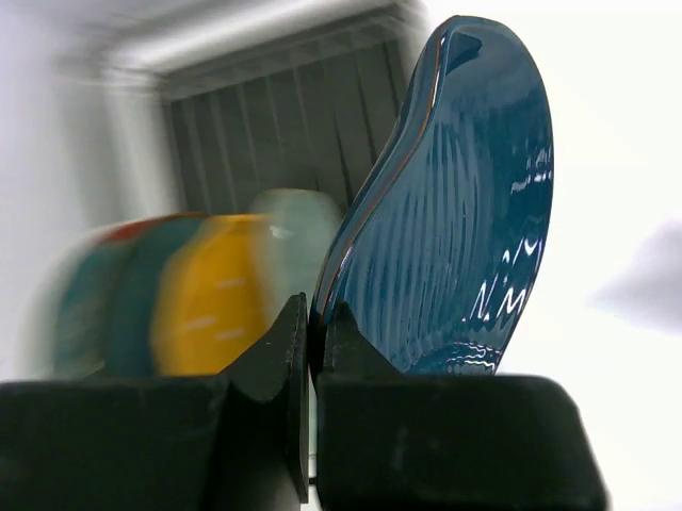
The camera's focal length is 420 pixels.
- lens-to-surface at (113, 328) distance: 28.5 cm
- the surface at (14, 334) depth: 43.9 cm
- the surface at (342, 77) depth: 43.3 cm
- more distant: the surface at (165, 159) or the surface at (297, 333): the surface at (165, 159)
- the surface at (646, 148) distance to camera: 39.9 cm
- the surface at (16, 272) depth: 45.2 cm
